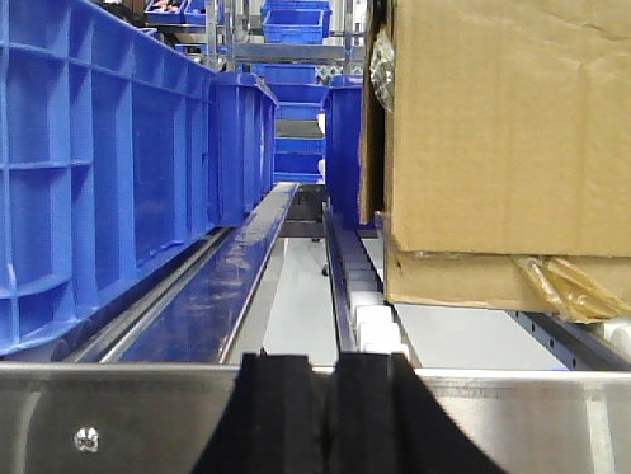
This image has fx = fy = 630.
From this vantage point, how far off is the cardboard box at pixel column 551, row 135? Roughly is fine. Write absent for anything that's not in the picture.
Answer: 0.36m
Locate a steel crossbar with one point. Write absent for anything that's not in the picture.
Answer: column 70, row 454
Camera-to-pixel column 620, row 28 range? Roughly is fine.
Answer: 0.35m
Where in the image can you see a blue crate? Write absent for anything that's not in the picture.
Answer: column 45, row 160
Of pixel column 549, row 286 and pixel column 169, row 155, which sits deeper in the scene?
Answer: pixel column 169, row 155
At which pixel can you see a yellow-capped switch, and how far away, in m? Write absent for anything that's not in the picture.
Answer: absent
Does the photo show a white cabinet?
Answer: nope
